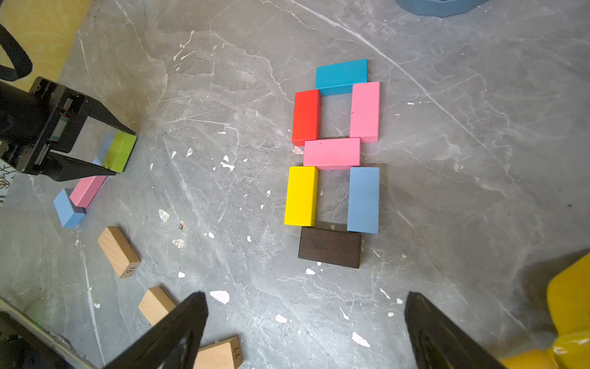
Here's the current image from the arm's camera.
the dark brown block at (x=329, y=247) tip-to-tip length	0.058 m.
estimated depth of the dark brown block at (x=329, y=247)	0.200 m.
